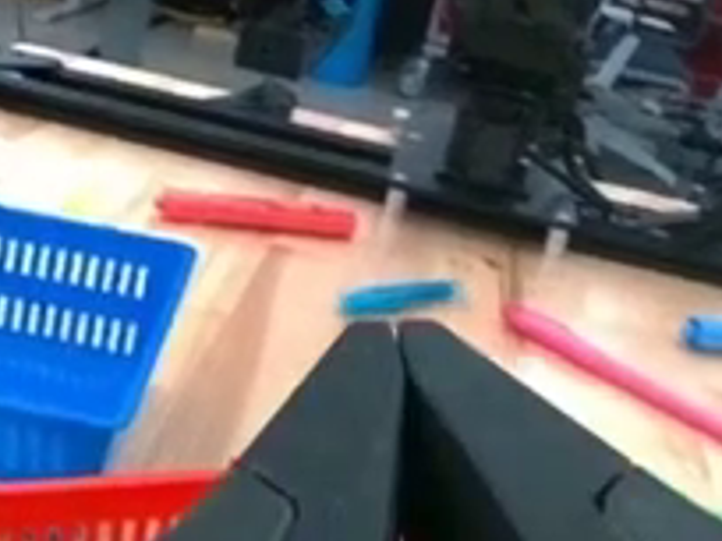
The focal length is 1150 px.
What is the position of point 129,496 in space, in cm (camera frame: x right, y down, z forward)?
(-6.5, 6.3, 32.3)

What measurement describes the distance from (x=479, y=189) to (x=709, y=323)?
18.3 centimetres

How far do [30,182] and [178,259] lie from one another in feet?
0.745

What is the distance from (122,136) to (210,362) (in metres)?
0.310

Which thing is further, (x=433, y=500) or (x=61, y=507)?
(x=61, y=507)

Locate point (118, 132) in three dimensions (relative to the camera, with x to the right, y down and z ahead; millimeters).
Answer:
(-169, -96, 784)

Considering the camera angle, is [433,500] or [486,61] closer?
[433,500]

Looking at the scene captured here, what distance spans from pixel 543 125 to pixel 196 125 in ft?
0.782

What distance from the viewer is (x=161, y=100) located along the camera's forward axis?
82.2 cm

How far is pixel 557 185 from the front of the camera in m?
0.792

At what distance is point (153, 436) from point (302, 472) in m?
0.390

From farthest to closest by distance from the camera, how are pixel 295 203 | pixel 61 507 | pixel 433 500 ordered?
pixel 295 203 > pixel 61 507 > pixel 433 500

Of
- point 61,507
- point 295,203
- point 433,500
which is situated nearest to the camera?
point 433,500

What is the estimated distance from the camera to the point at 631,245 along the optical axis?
768 millimetres

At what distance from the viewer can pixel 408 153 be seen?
2.598 ft

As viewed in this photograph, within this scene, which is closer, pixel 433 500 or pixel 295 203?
pixel 433 500

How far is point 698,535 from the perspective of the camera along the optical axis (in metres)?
0.068

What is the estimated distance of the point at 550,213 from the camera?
0.764 meters

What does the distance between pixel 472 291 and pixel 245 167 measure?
0.199 meters

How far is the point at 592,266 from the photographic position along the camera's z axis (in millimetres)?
745

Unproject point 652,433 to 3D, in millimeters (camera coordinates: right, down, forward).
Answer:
(136, 75, 553)

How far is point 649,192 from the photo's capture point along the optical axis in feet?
2.944

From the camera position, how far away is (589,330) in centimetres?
65.0
